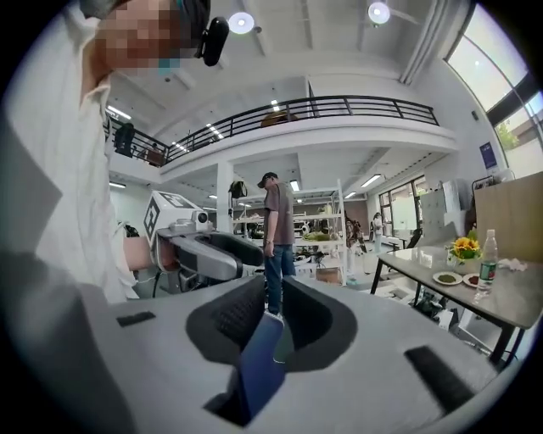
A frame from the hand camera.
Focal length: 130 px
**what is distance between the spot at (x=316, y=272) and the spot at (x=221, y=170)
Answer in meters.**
2.77 metres

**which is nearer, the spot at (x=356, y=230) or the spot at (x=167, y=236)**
the spot at (x=167, y=236)

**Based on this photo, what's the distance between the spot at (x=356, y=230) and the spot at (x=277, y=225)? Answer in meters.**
2.53 metres

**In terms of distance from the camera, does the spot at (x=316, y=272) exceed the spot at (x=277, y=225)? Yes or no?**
yes

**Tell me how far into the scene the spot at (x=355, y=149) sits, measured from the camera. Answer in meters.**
2.53 metres

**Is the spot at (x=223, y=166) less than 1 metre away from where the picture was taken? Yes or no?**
no

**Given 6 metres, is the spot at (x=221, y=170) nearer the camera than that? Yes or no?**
yes

